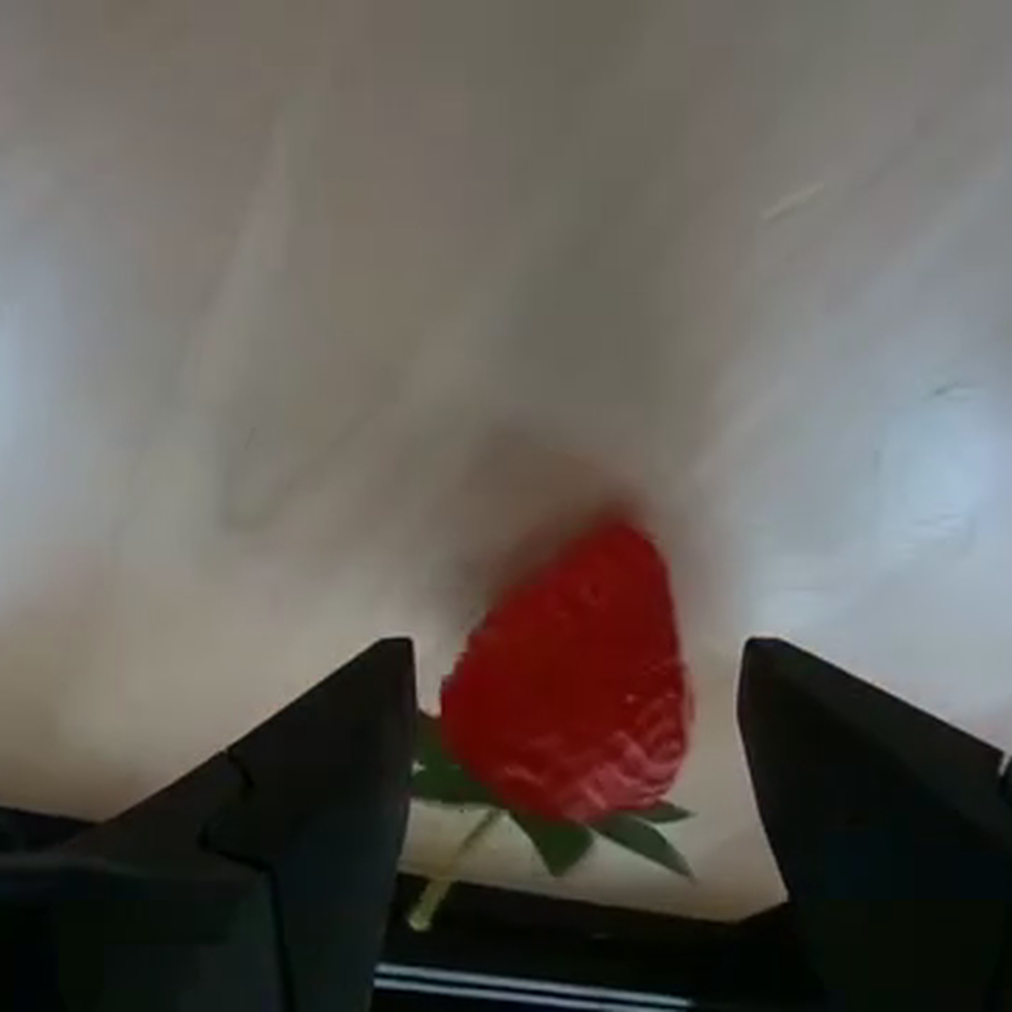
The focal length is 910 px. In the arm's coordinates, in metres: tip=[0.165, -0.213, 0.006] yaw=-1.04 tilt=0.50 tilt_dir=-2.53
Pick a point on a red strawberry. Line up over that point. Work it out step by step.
Red strawberry: pixel (569, 670)
Going straight down, the gripper lands at: (552, 650)
Offset right in the picture ~ 0.002 m
Offset up in the picture ~ -0.003 m
Picture right, in the arm's axes = (cos(yaw), sin(yaw)) = (cos(-1.04), sin(-1.04)) = (0.506, -0.862)
Picture up, in the arm's axes = (-sin(yaw), cos(yaw)) = (0.862, 0.506)
Move = offset right * picture right + offset up * picture up = 0.002 * (0.506, -0.862) + (-0.003) * (0.862, 0.506) = (-0.002, -0.003) m
Target = tip + move = (0.165, -0.213) + (-0.002, -0.003) = (0.163, -0.216) m
Length of the move = sqrt((-0.002)**2 + (-0.003)**2) = 0.004 m
Lined up already (within 0.02 m)? 0.004 < 0.02, so yes
